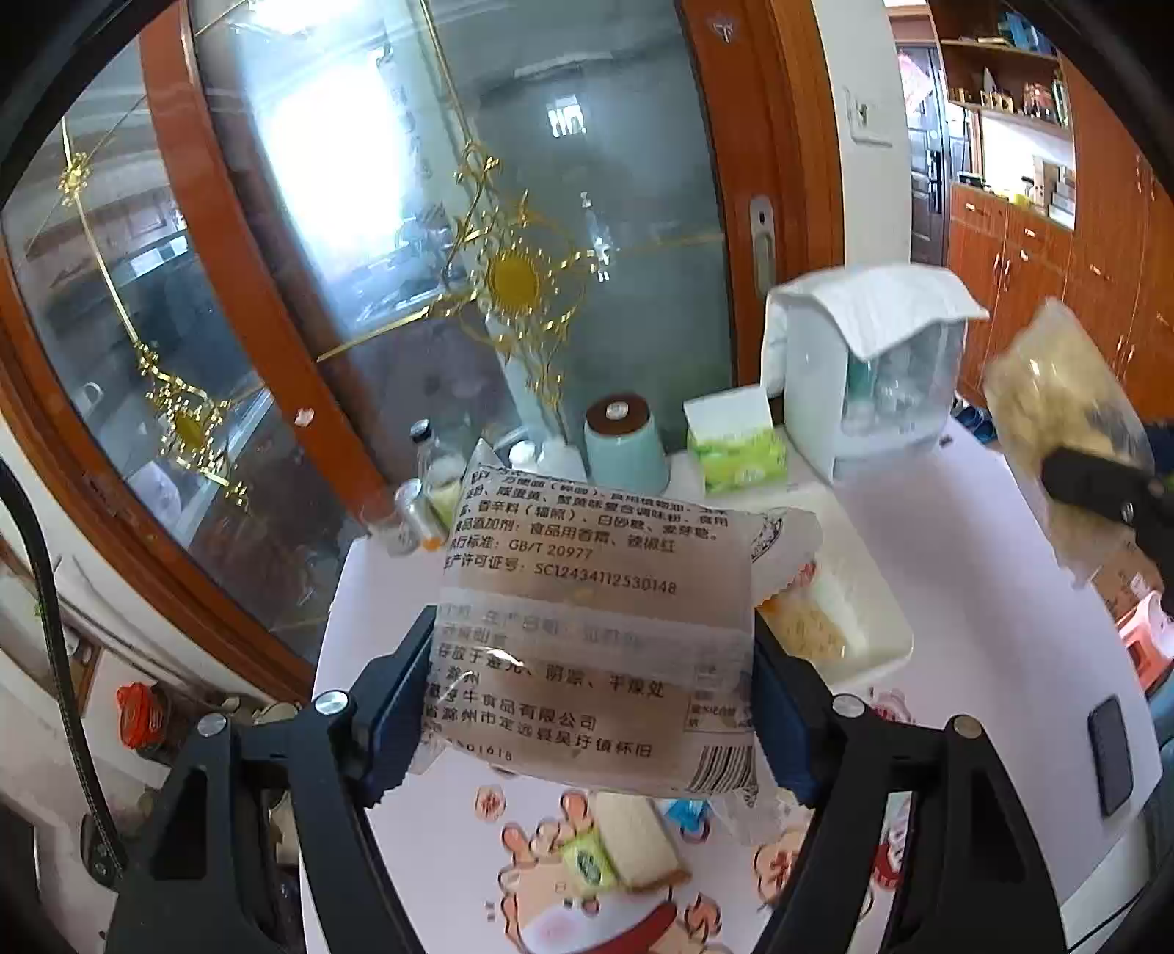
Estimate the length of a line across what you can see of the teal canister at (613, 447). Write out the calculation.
Real span ~ 10.3 cm
Endpoints: (585, 451), (661, 441)
Apparent span = sqrt((661 - 585)**2 + (451 - 441)**2) = 77 px
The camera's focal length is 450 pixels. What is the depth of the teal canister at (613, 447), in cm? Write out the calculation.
Distance = focal length * real span / apparent span = 450 * 10.3 / 77 = 60.2 cm
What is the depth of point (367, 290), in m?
0.496
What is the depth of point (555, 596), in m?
0.095
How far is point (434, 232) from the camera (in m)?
0.465
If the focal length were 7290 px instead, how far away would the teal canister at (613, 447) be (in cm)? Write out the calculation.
Distance = focal length * real span / apparent span = 7290 * 10.3 / 77 = 975.2 cm
